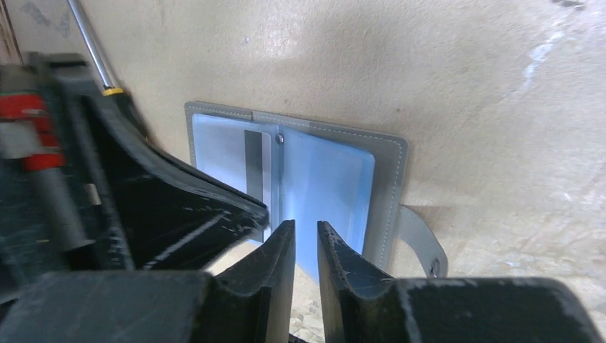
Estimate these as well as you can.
Question: Estimate the camera's range to pixel (363, 186). Tell me briefly.
Answer: 17.9 centimeters.

Question: Which of pixel (545, 28) and the card at (251, 153) is the camera farther from? Tell me briefly.
Answer: The card at (251, 153) is deeper.

Question: Which is the more faraway one, pixel (176, 49) or pixel (121, 231)? Tell me briefly.
Answer: My answer is pixel (176, 49).

